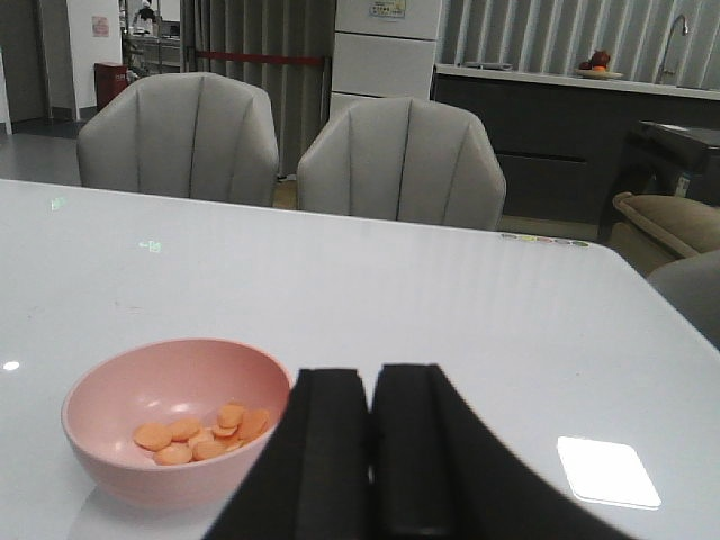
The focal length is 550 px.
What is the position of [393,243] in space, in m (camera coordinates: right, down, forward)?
(0.054, -0.020, 0.811)

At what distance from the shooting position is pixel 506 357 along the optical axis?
53.7cm

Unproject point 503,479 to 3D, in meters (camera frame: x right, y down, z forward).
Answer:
(0.020, 0.030, 0.076)

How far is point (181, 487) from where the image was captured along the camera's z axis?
297mm

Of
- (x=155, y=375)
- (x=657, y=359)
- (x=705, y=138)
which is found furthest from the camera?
(x=705, y=138)

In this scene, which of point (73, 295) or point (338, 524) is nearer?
point (338, 524)

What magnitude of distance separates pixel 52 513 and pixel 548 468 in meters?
0.321

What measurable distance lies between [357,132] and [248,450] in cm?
107.9

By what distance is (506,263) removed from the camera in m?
0.772

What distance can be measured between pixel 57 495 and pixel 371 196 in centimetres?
105.8

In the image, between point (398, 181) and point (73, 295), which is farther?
point (398, 181)

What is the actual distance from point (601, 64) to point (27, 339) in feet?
10.551

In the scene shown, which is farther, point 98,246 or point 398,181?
point 398,181

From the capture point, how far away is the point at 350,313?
595mm

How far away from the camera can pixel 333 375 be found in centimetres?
11.0

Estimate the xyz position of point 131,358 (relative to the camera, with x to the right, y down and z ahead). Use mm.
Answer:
(-155, 70, 383)

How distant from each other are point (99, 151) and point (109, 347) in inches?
37.11

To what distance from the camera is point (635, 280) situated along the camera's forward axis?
29.67 inches

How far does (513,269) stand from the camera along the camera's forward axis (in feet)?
2.480

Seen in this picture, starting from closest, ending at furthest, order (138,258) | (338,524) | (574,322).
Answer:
(338,524) < (574,322) < (138,258)

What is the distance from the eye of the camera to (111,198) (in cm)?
89.5

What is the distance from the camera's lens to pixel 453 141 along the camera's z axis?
1.284m

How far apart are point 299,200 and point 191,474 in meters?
0.996
